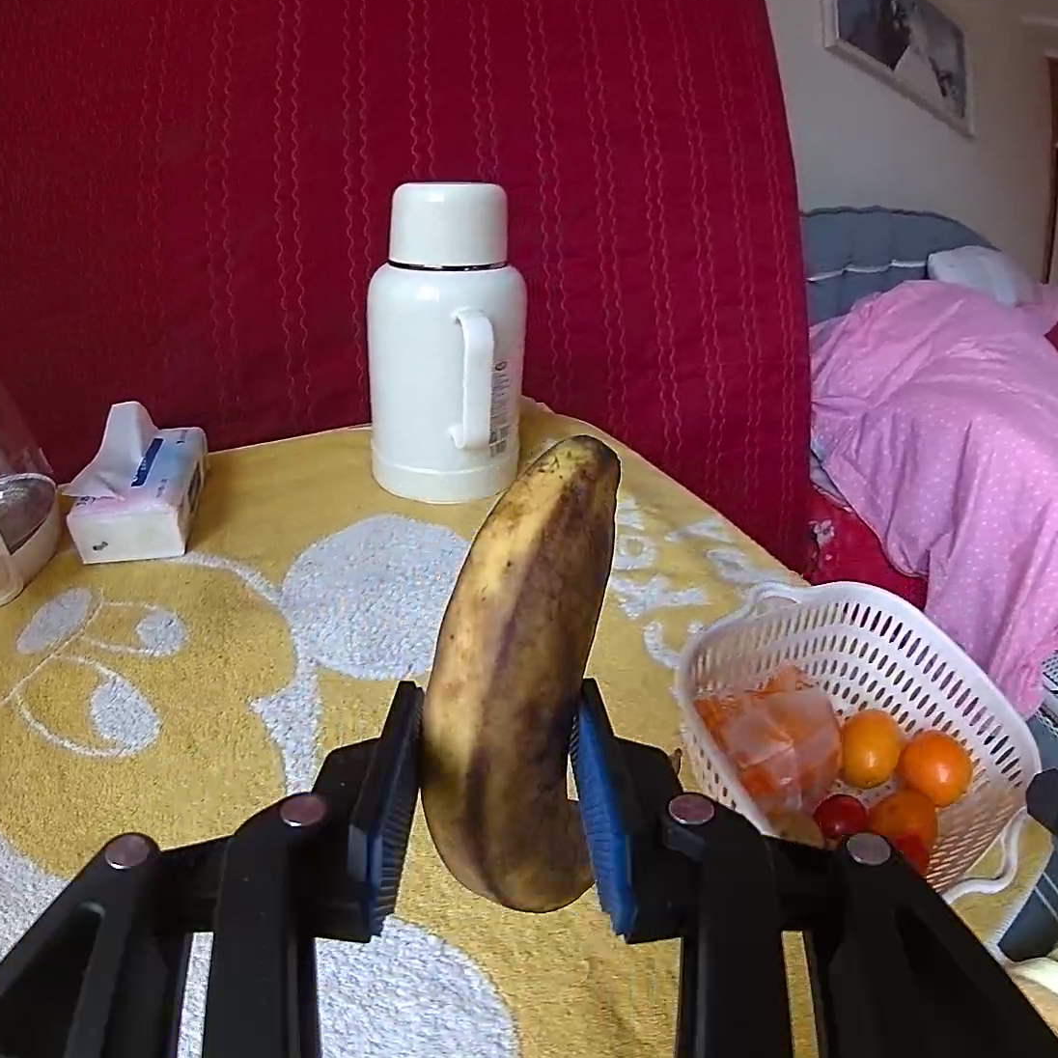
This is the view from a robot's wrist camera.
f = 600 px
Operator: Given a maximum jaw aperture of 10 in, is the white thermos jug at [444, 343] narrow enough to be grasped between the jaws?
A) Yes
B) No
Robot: A)
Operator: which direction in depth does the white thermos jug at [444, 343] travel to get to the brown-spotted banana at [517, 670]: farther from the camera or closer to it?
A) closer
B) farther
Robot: A)
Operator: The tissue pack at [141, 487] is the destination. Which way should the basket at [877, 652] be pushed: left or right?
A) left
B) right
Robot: A)
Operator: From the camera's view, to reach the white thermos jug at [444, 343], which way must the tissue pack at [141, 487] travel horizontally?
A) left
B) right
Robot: B)
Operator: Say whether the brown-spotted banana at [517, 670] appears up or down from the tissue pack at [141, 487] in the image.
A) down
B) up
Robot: A)
